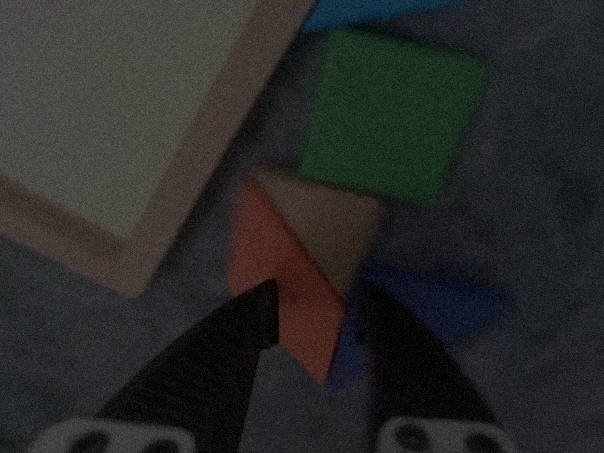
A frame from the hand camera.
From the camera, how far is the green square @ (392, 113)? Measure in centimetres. 9.8
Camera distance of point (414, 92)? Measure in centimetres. 9.5
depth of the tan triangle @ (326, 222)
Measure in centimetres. 11.4
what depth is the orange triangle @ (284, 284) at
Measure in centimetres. 12.6
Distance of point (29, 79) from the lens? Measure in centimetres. 10.2
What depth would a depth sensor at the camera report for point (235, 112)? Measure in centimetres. 9.8
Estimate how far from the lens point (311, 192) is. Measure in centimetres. 11.0
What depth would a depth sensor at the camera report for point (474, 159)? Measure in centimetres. 10.5
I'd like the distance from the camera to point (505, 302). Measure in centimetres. 12.3
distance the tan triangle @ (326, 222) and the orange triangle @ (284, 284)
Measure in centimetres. 2.5
